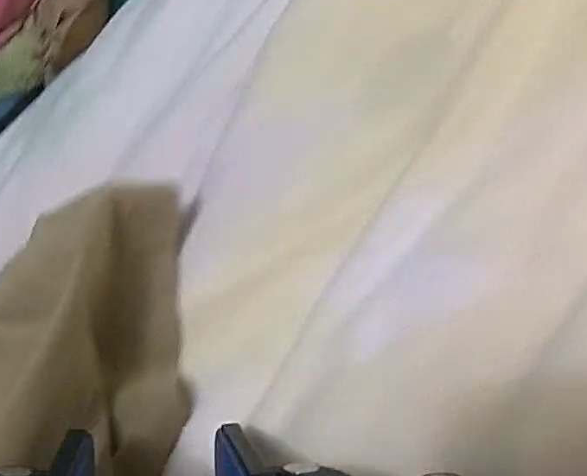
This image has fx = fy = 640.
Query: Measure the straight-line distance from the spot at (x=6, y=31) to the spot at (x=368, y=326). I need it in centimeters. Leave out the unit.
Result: 107.8
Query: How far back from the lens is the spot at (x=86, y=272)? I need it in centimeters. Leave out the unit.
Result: 17.3
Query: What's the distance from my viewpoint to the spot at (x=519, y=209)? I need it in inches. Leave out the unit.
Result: 5.1
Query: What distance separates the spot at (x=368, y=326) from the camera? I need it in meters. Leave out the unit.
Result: 0.134
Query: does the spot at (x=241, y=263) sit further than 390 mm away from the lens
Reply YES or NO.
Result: NO
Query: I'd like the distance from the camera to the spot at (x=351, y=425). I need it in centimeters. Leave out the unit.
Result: 12.3
